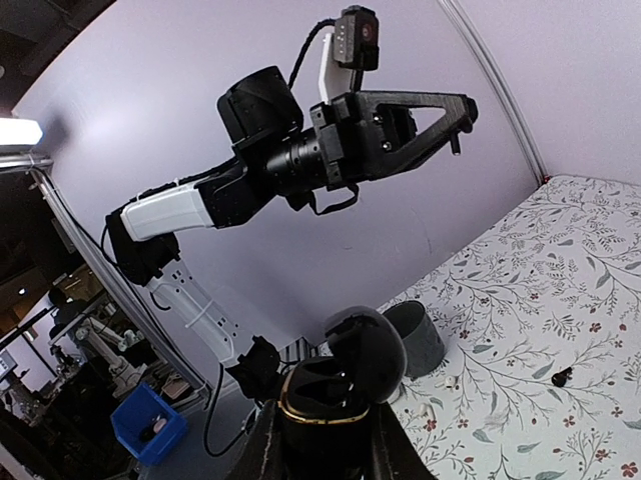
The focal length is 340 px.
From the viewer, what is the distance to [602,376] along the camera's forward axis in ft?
0.88

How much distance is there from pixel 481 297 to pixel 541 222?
0.724 feet

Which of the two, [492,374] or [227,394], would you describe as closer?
[492,374]

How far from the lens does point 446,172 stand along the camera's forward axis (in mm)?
741

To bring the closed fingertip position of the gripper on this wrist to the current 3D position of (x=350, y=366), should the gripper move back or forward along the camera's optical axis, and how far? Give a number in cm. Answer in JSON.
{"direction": "back", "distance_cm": 1.7}

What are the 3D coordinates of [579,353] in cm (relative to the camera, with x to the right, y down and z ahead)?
(31.5, 14.1, 31.7)

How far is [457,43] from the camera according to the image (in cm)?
67.1

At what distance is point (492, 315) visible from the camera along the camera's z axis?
483 mm

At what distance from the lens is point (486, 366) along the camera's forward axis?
407mm

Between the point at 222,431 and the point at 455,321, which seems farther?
the point at 222,431

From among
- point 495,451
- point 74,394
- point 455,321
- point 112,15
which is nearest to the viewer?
point 495,451

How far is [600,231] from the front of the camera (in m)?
0.45

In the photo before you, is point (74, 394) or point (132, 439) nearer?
point (132, 439)

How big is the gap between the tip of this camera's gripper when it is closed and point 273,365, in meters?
0.49

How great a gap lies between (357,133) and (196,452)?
69.7 cm

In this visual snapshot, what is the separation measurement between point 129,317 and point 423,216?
737 mm

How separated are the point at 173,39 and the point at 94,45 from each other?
208mm

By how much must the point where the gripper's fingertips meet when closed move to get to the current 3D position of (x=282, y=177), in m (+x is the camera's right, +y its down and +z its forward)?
(-0.037, -0.108, 0.217)

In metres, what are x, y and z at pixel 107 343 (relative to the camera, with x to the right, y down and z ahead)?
(-0.860, 0.424, 1.143)

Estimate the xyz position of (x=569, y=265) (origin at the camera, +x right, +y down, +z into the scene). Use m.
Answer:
(0.397, 0.044, 0.446)

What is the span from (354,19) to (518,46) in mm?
564

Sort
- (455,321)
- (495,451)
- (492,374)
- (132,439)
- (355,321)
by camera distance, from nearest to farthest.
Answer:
(355,321) < (495,451) < (492,374) < (455,321) < (132,439)

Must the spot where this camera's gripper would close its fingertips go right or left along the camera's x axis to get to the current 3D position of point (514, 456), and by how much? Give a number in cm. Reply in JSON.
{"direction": "right", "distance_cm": 20.3}

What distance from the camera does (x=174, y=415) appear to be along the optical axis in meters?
0.67

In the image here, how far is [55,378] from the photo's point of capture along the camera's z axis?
273.4 cm

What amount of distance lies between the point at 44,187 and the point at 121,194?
0.22m

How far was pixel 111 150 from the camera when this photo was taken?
649 millimetres
